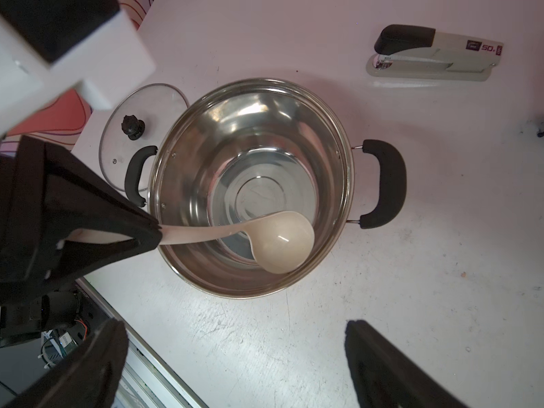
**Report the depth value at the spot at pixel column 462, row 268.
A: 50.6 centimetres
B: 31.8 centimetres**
B: 31.8 centimetres

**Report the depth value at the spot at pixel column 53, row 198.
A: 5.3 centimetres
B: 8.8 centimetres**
B: 8.8 centimetres

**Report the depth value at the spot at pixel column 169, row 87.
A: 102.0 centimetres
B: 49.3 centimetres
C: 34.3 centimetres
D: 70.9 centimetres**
B: 49.3 centimetres

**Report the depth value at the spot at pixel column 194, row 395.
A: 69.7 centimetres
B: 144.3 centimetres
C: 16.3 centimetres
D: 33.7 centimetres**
D: 33.7 centimetres

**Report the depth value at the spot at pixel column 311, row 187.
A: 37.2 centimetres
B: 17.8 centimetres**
A: 37.2 centimetres

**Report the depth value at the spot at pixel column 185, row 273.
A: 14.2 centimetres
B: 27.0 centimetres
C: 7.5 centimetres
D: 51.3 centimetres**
B: 27.0 centimetres

